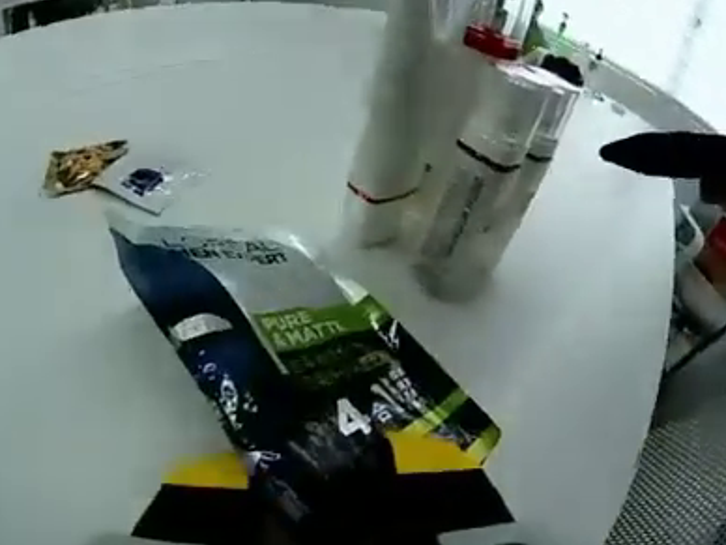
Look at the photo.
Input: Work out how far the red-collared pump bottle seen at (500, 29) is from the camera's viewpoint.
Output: 17.7 cm
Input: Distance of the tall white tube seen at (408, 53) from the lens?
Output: 15.3 cm
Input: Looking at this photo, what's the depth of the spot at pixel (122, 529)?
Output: 9.5 cm
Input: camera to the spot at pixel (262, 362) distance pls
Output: 11.4 cm
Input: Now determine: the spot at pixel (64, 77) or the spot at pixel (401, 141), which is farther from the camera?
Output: the spot at pixel (64, 77)
